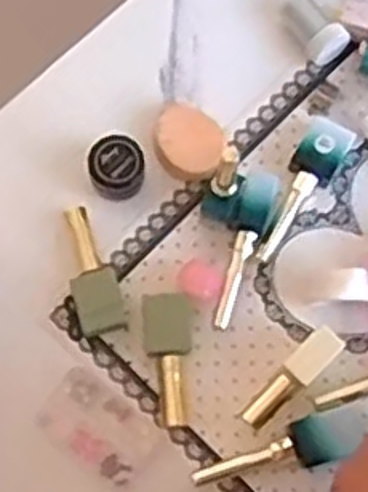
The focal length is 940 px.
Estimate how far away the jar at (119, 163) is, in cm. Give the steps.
Opposite edges: (116, 133), (116, 201)
True span ≈ 4.7 cm
Apparent span = 201 − 133 = 68 px
Distance = focal length × true span / apparent span = 940 × 4.7 / 68 = 65.0 cm
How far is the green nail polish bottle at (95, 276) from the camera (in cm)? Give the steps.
Opposite edges: (67, 209), (111, 332)
True span ≈ 9.1 cm
Apparent span = √((111 − 67)² + (332 − 209)²) = 131 px
Distance = focal length × true span / apparent span = 940 × 9.1 / 131 = 65.3 cm
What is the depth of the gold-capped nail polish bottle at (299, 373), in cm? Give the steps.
Opposite edges: (335, 333), (250, 427)
True span ≈ 8.3 cm
Apparent span = √((335 − 250)² + (427 − 333)²) = 127 px
Distance = focal length × true span / apparent span = 940 × 8.3 / 127 = 61.4 cm
